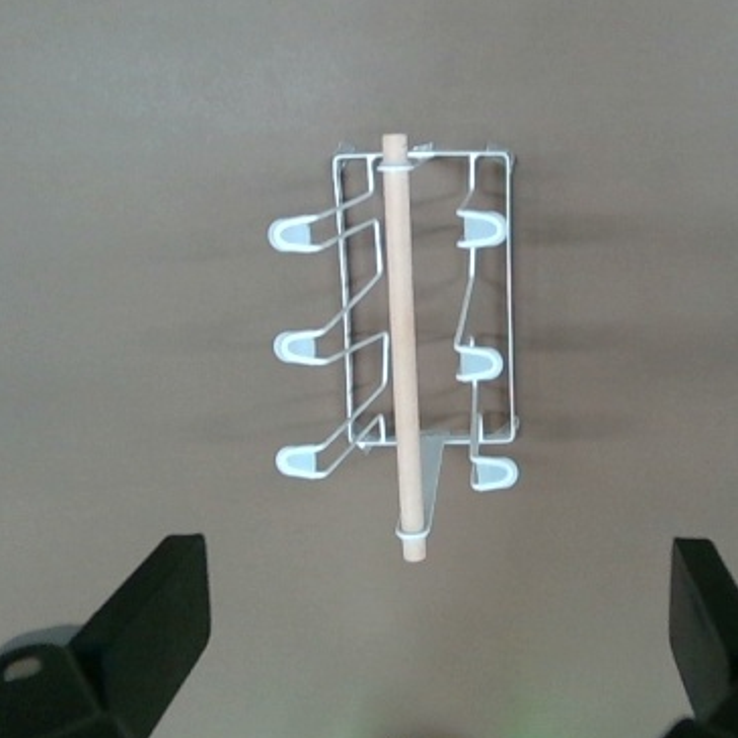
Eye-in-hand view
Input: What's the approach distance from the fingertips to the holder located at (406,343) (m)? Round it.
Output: ~0.28 metres
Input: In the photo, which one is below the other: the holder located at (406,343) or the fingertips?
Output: the fingertips
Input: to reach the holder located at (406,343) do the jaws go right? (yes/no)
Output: no
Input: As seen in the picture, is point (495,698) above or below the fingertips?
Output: below
